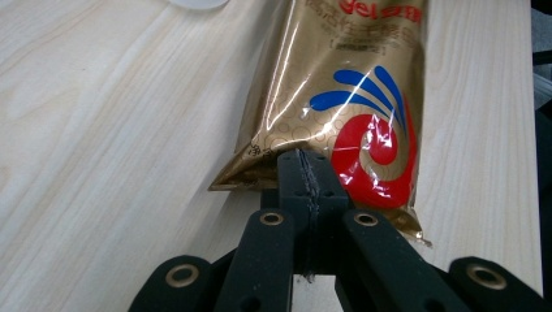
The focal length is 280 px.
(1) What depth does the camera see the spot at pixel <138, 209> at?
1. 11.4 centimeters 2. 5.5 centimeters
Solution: 1. 11.4 centimeters
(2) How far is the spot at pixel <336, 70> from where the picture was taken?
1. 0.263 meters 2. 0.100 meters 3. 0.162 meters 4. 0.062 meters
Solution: 2. 0.100 meters
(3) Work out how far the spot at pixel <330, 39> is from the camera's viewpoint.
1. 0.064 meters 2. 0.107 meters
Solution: 2. 0.107 meters
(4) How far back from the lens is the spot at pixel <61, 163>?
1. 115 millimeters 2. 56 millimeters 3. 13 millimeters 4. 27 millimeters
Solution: 1. 115 millimeters
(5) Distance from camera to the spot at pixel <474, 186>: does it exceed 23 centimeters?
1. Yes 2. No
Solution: 2. No
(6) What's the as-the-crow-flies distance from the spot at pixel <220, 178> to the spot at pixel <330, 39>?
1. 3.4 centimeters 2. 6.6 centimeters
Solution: 2. 6.6 centimeters
